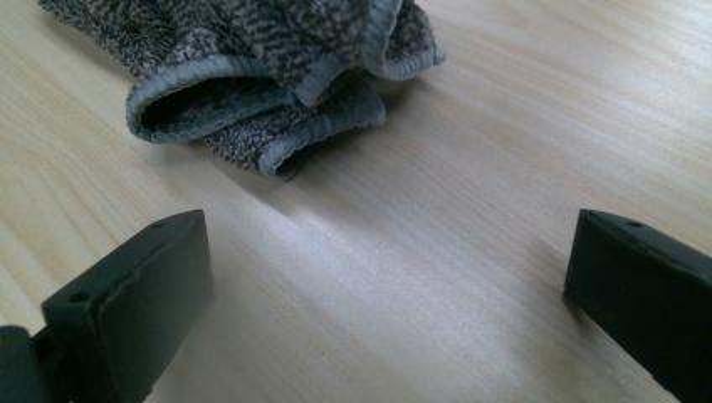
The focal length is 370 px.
From where this photo was taken, how far away is the cloth at (252, 68)?

0.092m

How far does the camera sit from the surface at (645, 59)?

0.135m

distance the surface at (612, 217) and the cloth at (252, 68)

0.092m

What depth would a depth sensor at the camera report for the surface at (612, 217)?

0.080m

